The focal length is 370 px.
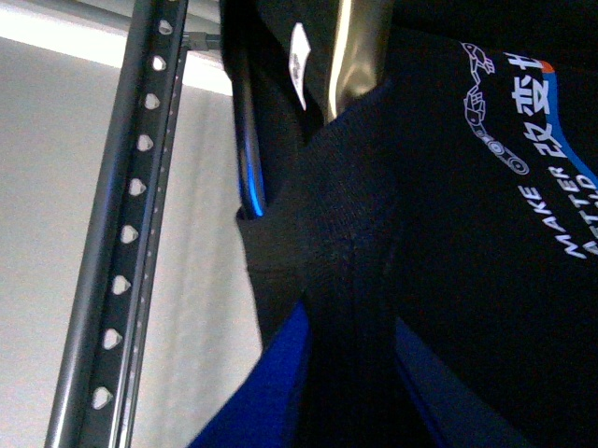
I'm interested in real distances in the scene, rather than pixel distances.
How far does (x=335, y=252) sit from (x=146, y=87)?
1.498ft

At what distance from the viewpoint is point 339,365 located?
7.5 centimetres

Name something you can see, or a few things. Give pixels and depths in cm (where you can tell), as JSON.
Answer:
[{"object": "rail", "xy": [131, 233], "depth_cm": 40.7}, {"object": "clothes", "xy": [448, 280]}]

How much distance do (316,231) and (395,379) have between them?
0.110 feet

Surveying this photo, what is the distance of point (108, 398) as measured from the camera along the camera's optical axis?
1.223ft

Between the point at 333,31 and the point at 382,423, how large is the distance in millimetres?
87

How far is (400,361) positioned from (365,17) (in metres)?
0.073

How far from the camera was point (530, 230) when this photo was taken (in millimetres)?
233

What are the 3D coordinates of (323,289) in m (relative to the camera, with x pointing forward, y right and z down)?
(0.077, 0.005, 0.012)

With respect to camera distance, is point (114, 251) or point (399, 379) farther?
point (114, 251)

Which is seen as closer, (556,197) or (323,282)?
(323,282)

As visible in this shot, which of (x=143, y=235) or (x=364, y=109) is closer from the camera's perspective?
(x=364, y=109)

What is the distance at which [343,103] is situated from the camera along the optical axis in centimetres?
8.5

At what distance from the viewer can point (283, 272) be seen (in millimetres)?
109

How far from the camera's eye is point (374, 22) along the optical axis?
82mm

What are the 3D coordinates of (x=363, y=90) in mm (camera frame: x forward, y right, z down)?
(84, 14, -31)

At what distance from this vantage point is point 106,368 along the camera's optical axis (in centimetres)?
37.5

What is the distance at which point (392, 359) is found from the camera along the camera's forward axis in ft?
0.241
